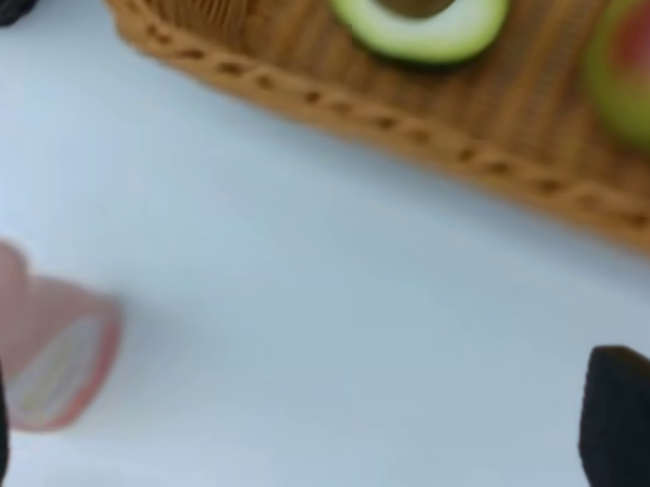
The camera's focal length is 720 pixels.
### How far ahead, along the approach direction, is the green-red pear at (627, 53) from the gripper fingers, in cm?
13.8

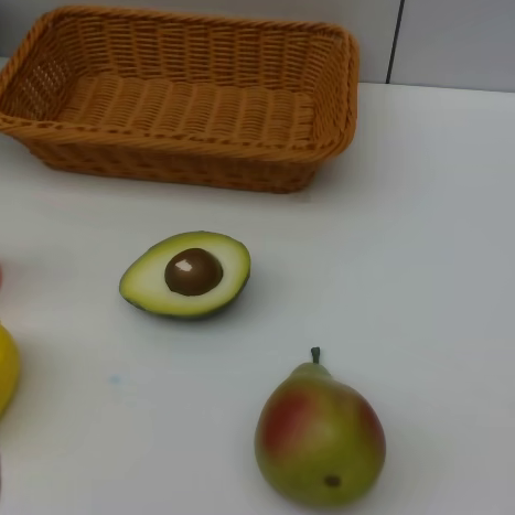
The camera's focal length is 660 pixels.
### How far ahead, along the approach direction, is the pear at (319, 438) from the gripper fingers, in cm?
18.5

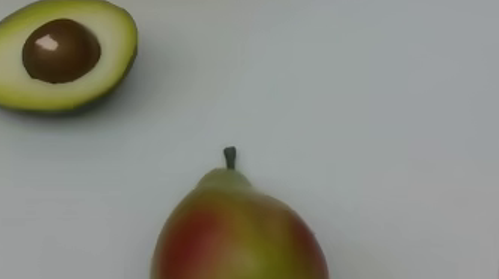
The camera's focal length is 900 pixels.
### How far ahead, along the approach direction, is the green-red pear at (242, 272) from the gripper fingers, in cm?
18.5

